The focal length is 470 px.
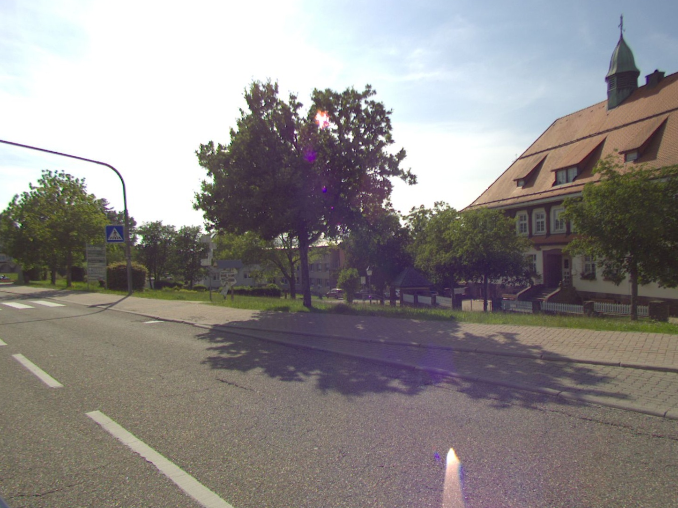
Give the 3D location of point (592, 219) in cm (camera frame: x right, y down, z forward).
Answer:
(1299, -170, 2365)

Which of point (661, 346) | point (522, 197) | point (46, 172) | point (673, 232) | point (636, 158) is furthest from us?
point (46, 172)

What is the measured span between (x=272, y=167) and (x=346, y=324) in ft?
15.4

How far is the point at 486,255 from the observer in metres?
30.2

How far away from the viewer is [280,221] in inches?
491

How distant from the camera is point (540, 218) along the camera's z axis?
3931 cm

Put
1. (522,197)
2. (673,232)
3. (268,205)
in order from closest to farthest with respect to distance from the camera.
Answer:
(268,205), (673,232), (522,197)

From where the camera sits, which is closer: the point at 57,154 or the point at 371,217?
the point at 371,217

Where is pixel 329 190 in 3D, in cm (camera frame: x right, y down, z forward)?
(-23, -149, 1138)

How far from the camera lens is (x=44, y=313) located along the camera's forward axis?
15.8 meters

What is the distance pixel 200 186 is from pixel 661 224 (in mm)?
18849

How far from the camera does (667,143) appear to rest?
2976cm

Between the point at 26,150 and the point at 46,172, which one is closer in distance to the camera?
the point at 26,150

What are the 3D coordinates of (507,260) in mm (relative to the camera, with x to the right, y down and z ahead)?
(11407, 404, 31386)

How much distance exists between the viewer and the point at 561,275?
38.3 m

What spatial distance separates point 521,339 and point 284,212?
7234 mm

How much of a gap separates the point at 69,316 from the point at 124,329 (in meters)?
4.75

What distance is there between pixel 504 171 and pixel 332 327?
42.8 metres

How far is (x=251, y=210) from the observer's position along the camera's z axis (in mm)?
13414

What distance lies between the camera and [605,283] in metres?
32.6

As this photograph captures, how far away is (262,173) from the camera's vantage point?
12661 millimetres

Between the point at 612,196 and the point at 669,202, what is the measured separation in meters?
2.44
